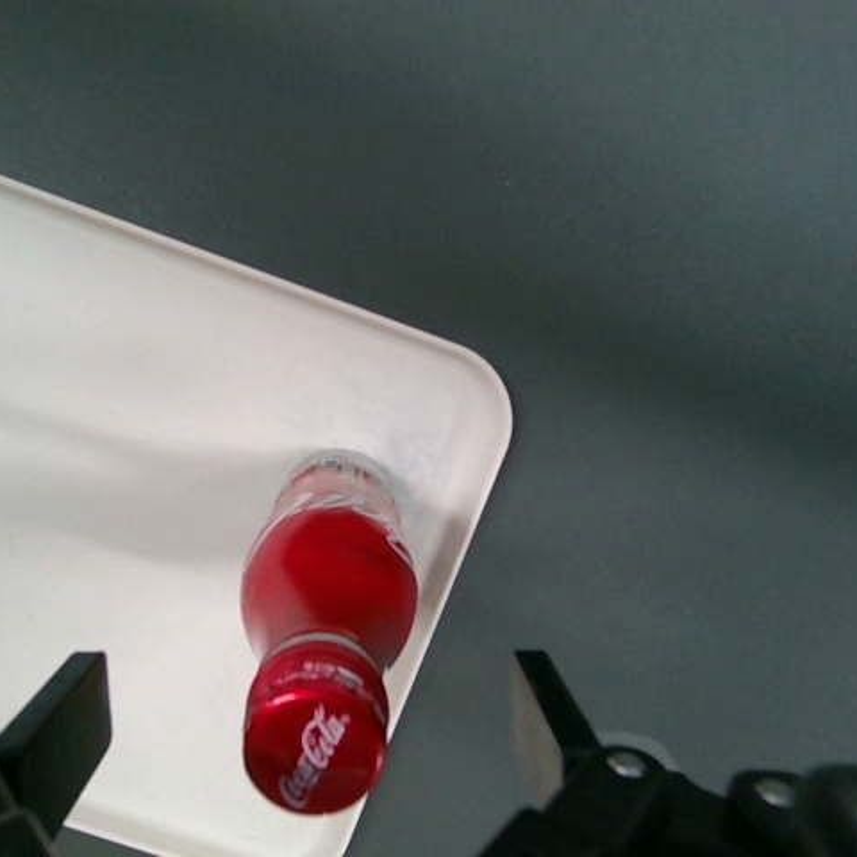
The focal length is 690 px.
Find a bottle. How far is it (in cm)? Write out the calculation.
Position in the image: (327, 579)
Edges: (247, 632), (407, 632)
Apparent span = 407 - 247 = 160 px
True span ≈ 4.3 cm
Depth = focal length * true span / apparent span = 690 * 4.3 / 160 = 18.5 cm
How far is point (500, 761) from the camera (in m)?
0.325
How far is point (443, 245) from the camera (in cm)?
29.5
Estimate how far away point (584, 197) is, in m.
0.295
